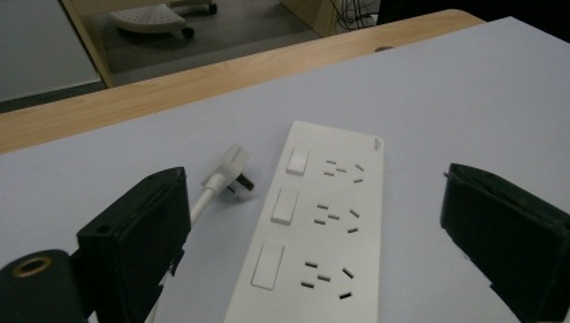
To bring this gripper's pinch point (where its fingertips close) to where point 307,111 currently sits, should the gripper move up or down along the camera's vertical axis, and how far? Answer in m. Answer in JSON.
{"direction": "up", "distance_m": 0.063}

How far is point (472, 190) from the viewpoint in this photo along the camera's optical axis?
78 mm

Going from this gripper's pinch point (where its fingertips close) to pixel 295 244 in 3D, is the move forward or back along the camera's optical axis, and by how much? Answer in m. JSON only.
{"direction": "forward", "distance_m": 0.080}

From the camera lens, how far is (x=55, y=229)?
22.0 centimetres

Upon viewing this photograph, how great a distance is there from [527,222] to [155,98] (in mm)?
371

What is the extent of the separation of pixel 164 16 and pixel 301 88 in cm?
155.3

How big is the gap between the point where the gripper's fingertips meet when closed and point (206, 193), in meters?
0.109

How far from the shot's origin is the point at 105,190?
0.244 m

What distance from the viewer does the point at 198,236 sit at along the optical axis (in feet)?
0.726

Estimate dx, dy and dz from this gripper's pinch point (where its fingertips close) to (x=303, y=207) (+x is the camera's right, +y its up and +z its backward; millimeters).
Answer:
(3, -26, -98)

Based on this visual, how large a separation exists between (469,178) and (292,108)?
0.828 ft

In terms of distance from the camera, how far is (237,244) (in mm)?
218

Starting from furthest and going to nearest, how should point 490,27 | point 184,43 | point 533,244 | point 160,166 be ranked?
point 184,43 > point 490,27 > point 160,166 > point 533,244

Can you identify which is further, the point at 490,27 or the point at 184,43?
the point at 184,43

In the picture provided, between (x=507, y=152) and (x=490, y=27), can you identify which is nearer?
(x=507, y=152)

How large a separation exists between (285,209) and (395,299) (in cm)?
9.6

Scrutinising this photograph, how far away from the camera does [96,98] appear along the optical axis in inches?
13.80

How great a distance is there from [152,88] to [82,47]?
1.094 metres

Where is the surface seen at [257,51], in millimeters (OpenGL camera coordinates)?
(-149, 586, -1555)

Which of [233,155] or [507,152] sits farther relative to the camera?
[507,152]

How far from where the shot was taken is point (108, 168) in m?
0.258

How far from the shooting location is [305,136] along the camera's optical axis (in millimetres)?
259

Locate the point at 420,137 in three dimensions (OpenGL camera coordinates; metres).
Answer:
(0.138, 0.024, -0.299)

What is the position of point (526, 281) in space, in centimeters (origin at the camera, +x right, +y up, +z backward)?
(5.5, -2.7, -6.6)

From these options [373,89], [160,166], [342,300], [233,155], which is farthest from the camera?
[373,89]

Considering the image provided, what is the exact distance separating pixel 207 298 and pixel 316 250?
0.079 metres

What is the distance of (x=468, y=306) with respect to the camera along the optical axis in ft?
0.643
